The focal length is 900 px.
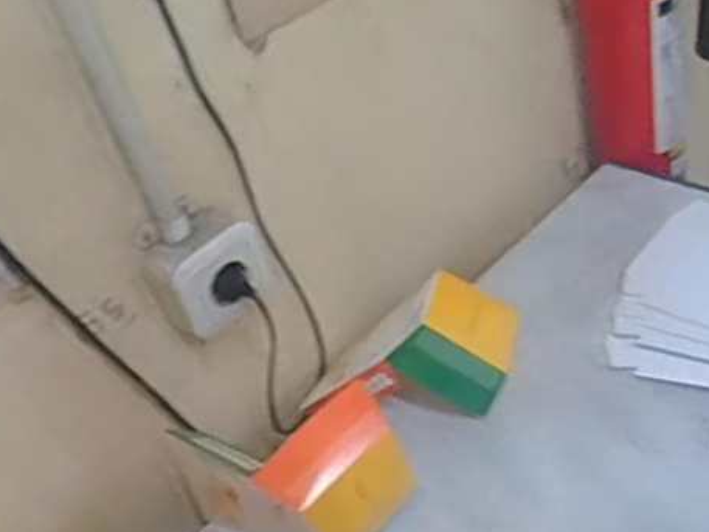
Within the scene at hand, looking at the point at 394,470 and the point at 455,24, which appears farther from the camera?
the point at 455,24

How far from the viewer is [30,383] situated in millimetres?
713

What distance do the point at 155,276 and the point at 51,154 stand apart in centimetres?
12.9

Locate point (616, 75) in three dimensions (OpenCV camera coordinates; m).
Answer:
(0.313, -0.229, 1.042)

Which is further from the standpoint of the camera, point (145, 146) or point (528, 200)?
point (528, 200)

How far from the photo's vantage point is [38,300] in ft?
2.266

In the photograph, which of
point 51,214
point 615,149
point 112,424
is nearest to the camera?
point 51,214

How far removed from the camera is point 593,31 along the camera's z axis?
101.6 centimetres

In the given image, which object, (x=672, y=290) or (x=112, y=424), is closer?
(x=112, y=424)

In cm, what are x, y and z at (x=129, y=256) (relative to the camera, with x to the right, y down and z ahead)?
(-16.9, -0.8, 72.7)

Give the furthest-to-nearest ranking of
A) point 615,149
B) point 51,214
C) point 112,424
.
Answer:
point 615,149 > point 112,424 > point 51,214

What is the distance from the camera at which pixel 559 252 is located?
0.943 metres

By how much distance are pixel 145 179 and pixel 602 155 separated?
0.611 m

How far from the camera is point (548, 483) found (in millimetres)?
730

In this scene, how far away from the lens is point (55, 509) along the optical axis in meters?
0.762

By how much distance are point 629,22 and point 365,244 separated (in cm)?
40.8

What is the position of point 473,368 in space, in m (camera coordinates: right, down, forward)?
(0.103, 0.088, 0.774)

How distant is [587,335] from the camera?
2.779 ft

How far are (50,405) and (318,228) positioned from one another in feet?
0.887

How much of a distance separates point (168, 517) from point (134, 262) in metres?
0.228

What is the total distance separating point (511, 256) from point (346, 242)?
0.179 meters

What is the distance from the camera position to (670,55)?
37.73 inches

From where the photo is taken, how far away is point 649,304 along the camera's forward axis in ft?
2.806
